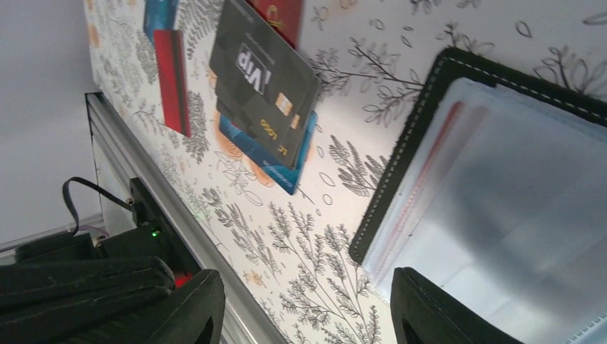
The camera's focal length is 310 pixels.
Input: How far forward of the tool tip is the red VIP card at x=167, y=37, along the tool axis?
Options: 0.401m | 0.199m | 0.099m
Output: 0.199m
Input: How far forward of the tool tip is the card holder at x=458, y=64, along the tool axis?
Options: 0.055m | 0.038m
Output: 0.038m
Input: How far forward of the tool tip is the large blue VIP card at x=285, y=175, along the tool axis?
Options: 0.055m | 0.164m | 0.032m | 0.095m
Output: 0.095m
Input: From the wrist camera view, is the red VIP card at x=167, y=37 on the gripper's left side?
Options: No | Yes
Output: Yes
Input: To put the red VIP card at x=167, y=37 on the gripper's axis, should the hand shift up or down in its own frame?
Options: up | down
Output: up
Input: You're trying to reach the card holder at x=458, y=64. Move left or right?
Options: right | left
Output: right
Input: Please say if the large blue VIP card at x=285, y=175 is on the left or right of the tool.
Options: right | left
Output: left
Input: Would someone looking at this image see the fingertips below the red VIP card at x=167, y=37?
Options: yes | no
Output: yes
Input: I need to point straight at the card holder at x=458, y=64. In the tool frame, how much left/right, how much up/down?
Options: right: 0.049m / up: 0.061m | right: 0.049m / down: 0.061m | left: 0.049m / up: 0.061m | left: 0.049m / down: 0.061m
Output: right: 0.049m / up: 0.061m
